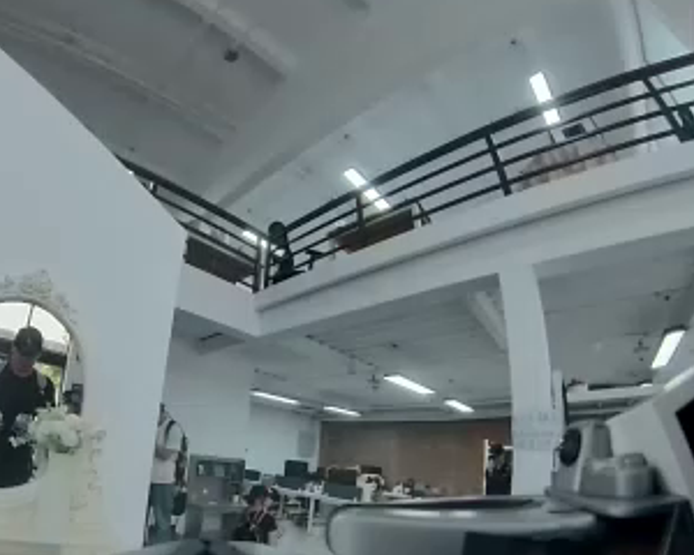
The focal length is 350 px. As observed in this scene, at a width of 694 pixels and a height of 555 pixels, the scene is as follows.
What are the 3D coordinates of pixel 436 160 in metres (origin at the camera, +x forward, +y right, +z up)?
(3.414, 0.825, 1.054)

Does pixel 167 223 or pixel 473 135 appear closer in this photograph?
pixel 167 223

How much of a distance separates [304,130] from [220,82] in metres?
1.29

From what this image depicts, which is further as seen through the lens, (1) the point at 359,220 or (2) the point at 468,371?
(2) the point at 468,371

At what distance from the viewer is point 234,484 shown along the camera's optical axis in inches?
144.16

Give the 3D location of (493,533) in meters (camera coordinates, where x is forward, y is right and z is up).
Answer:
(0.093, 0.051, -0.072)

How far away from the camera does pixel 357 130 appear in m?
5.11

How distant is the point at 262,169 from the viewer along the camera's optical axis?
183.51 inches

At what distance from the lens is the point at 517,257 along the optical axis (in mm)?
2190

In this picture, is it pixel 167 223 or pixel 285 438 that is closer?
pixel 167 223

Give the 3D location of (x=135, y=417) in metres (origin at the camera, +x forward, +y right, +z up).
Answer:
(0.886, -0.643, -0.425)

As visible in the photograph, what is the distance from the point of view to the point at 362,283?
110.42 inches

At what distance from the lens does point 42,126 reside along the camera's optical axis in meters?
0.93

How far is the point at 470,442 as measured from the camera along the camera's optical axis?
19.626ft

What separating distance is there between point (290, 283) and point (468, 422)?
15.576ft

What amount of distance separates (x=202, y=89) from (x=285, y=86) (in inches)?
42.57

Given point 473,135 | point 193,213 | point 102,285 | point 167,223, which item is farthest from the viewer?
point 193,213

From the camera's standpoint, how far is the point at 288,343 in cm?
382.5

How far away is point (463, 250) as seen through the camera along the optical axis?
7.926ft

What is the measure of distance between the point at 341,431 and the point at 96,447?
18.856ft

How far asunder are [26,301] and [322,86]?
4.35m

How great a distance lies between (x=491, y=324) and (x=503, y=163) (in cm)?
130.1

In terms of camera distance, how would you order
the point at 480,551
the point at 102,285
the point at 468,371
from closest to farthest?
the point at 480,551
the point at 102,285
the point at 468,371
